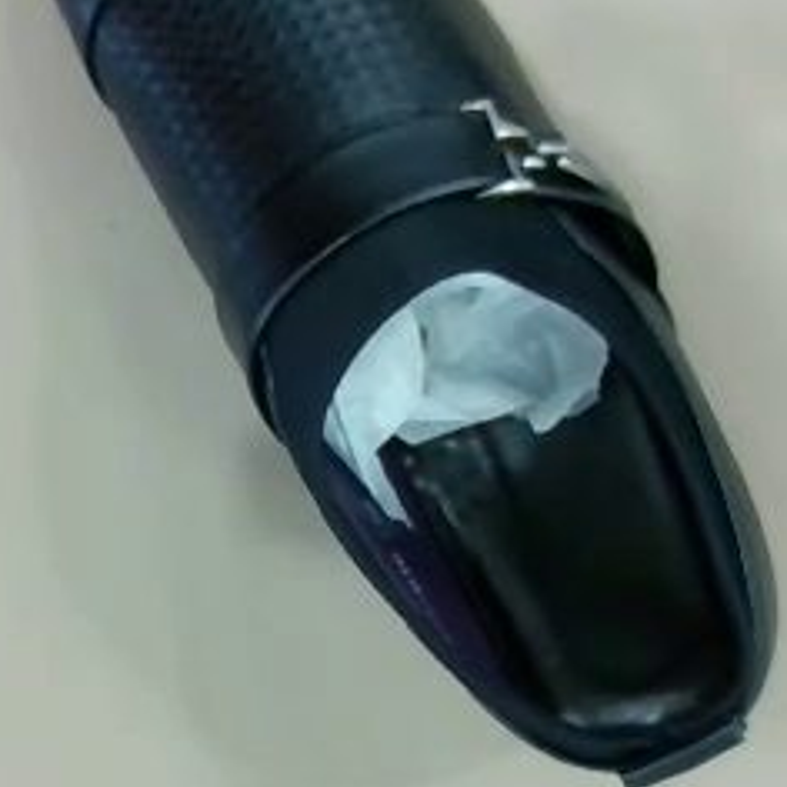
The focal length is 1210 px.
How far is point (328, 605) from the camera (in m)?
0.32
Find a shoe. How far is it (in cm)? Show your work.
Position in the image: (358, 158)
Endpoints: (229, 340), (583, 161)
Size in pixels = sqrt((583 - 229)^2 + (340 - 161)^2) = 397 px
Physical size: about 7.6 cm
Depth = focal length * physical size / size in pixels = 1210 * 7.6 / 397 = 23.2 cm
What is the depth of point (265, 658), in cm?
32.4
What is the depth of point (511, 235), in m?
0.21
